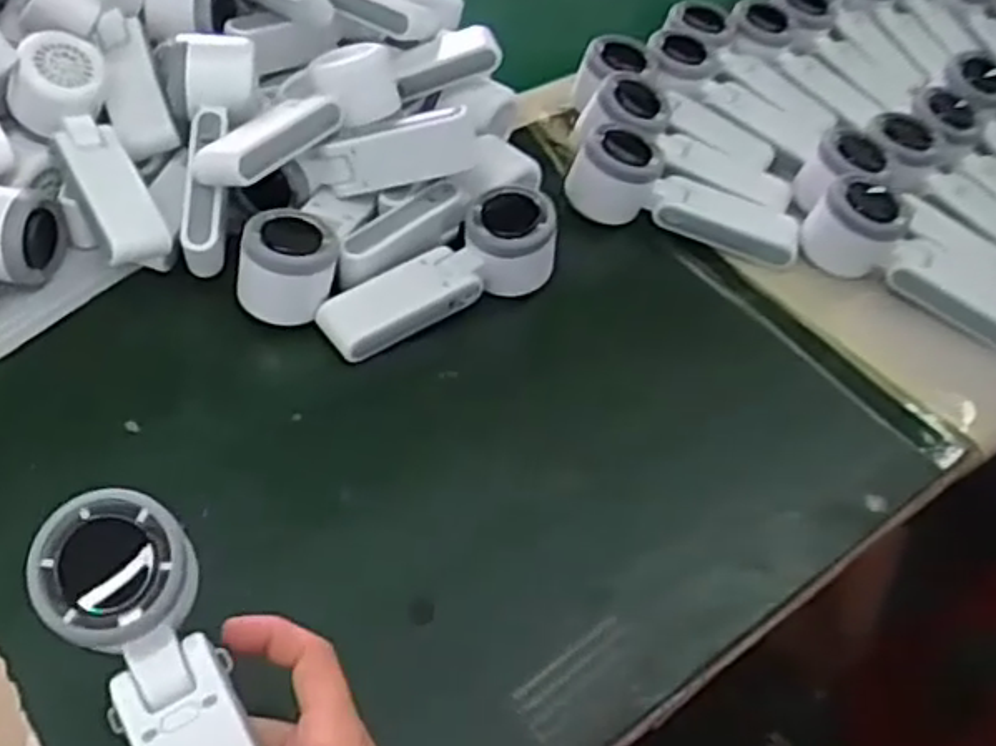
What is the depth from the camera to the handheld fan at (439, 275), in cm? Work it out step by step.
Opposite edges: (341, 357), (556, 213)
Physical span parallel to the image plane ≈ 16.6 cm
Span in pixels = √((556 - 341)² + (357 - 213)²) = 259 px
Focal length ≈ 980 px
Depth = focal length · physical span / span in pixels = 980 · 16.6 / 259 = 62.8 cm
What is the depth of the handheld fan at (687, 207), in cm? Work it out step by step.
Opposite edges: (571, 163), (798, 238)
Physical span parallel to the image plane ≈ 17.3 cm
Span in pixels = √((798 - 571)² + (238 - 163)²) = 239 px
Depth = focal length · physical span / span in pixels = 980 · 17.3 / 239 = 70.9 cm
